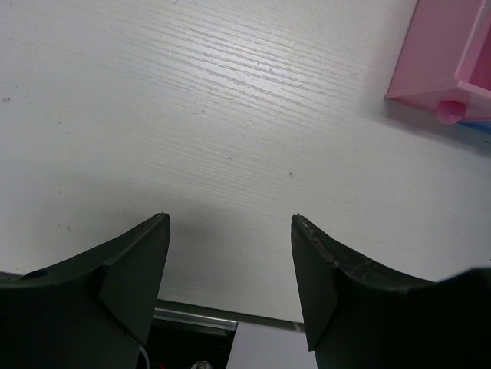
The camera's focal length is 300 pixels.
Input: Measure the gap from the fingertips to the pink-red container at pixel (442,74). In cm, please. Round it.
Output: 17 cm
